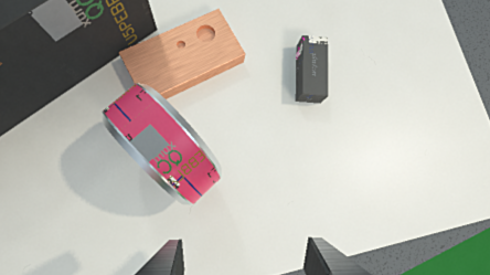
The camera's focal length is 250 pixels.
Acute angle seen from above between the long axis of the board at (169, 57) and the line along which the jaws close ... 28 degrees
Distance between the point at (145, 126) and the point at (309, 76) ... 6.0 inches
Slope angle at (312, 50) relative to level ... 0 degrees
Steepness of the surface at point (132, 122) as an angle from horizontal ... 13 degrees
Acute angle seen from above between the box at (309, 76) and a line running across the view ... 88 degrees
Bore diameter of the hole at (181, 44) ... 0.3 inches
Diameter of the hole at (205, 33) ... 0.7 inches
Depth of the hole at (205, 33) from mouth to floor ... 0.2 inches
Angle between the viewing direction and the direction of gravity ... 17 degrees
